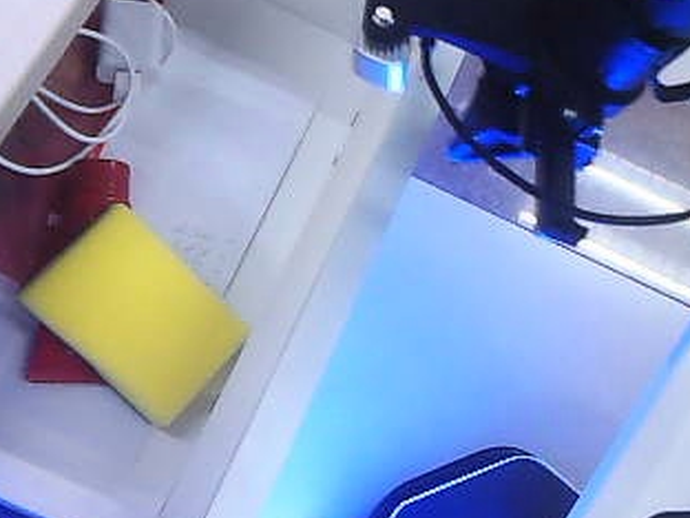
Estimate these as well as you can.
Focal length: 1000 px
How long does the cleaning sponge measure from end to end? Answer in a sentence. It's 4.0 inches long.
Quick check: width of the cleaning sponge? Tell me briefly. About 2.6 inches, judging by the image.
